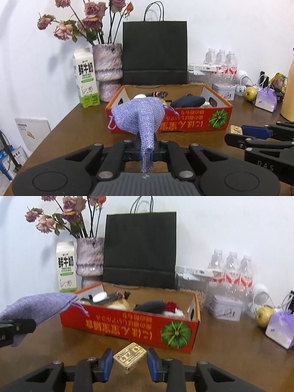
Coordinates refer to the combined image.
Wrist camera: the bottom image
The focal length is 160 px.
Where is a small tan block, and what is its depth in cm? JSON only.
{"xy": [129, 356], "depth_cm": 14.4}
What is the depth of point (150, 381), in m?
0.230
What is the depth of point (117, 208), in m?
0.560
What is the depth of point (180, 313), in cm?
37.3
